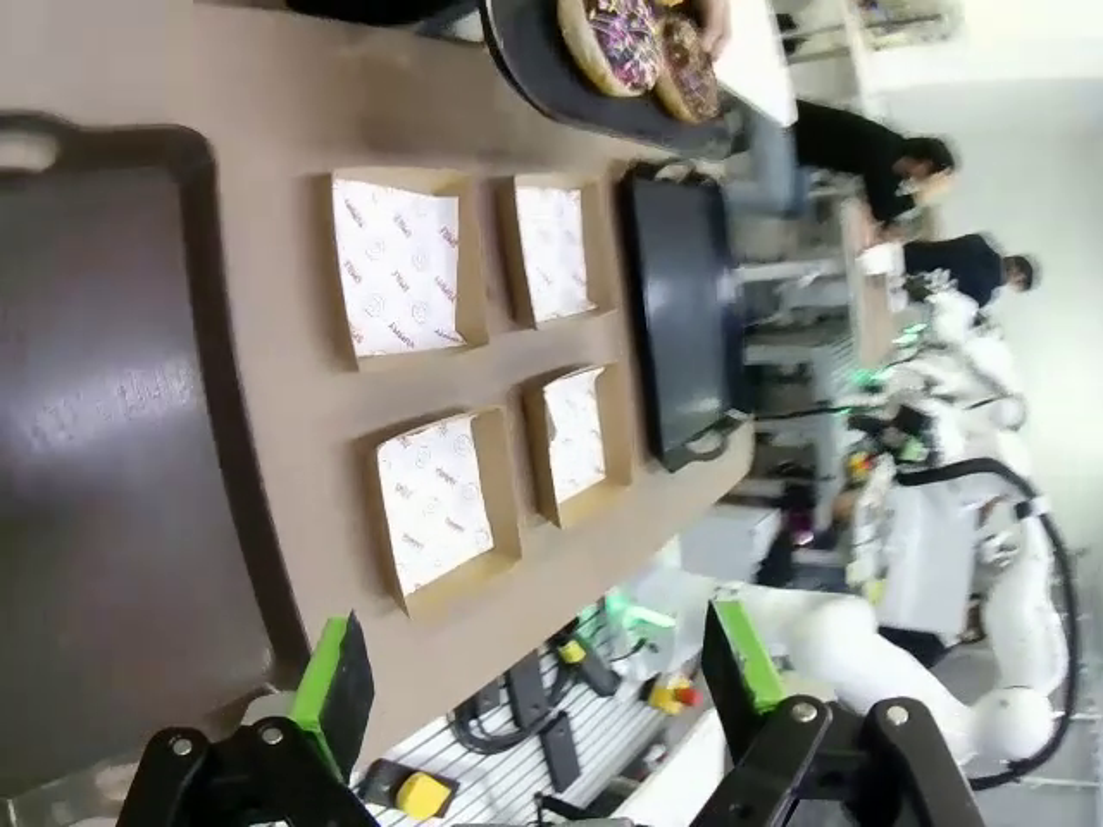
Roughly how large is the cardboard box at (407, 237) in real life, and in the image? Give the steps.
Physical span: about 15.0 cm
Edges: (400, 167), (419, 358)
Apparent span = sqrt((419 - 400)^2 + (358 - 167)^2) = 192 px
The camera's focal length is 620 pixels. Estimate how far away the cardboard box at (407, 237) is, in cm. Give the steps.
Depth = focal length * physical span / apparent span = 620 * 15.0 / 192 = 48.4 cm
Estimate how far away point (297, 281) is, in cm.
39.7
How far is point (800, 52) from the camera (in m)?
3.18
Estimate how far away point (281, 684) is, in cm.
38.9
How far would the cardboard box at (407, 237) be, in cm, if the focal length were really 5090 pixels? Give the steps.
Depth = focal length * physical span / apparent span = 5090 * 15.0 / 192 = 397.7 cm
